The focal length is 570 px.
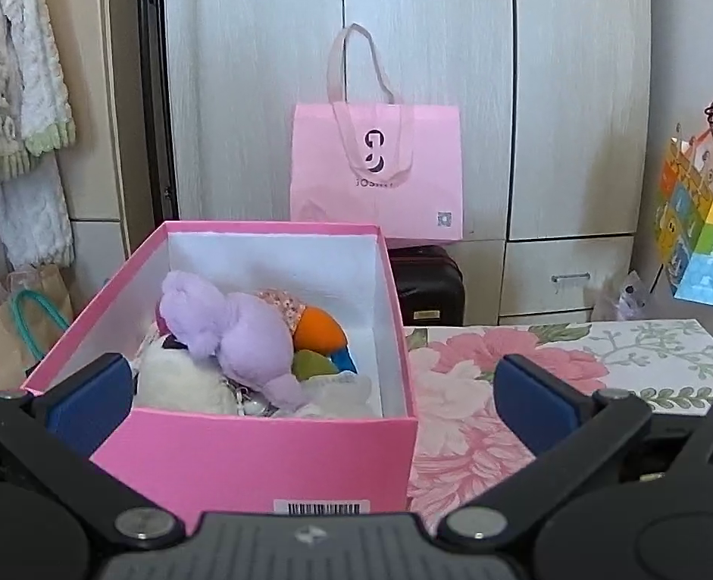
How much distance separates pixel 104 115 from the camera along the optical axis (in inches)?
44.44

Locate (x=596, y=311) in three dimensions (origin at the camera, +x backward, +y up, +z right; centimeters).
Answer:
(-129.0, -6.2, 58.4)

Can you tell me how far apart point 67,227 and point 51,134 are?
280 mm

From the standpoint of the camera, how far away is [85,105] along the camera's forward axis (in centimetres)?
111.4

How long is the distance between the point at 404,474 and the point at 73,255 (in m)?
1.237

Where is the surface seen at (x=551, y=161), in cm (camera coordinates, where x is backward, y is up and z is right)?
(-115.5, 26.8, 42.8)

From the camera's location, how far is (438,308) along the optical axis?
1.008m

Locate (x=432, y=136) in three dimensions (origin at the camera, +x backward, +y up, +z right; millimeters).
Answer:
(-1010, 281, 142)

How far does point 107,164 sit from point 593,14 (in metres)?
1.134

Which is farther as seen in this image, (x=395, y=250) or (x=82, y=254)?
(x=82, y=254)

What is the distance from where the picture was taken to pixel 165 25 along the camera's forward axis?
3.186 feet

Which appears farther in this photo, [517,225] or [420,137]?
[517,225]

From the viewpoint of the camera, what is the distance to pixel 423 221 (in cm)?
101.0

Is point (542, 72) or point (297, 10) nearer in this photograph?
point (297, 10)

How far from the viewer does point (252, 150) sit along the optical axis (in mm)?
1089

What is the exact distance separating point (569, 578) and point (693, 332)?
1.995ft

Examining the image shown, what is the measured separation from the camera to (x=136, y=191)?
49.49 inches

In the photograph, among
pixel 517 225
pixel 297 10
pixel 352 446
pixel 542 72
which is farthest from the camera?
pixel 517 225

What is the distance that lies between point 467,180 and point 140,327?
0.865 m

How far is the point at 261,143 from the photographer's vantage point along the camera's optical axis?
1.085m

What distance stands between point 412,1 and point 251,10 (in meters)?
0.316

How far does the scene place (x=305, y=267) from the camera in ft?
1.715

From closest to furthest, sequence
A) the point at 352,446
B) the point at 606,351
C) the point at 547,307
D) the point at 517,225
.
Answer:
the point at 352,446 < the point at 606,351 < the point at 517,225 < the point at 547,307
